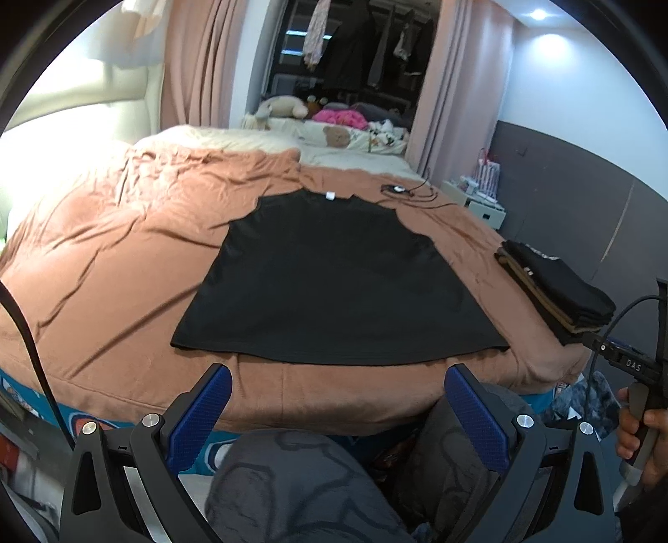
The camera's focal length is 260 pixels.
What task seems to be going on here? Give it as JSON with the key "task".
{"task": "folding clothes on a bed"}
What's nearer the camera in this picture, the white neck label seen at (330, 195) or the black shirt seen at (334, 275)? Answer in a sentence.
The black shirt sits closer.
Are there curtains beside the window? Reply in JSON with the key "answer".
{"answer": "yes"}
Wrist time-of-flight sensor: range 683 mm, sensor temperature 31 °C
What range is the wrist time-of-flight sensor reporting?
683 mm
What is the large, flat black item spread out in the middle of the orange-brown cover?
It is a black top laid out flat.
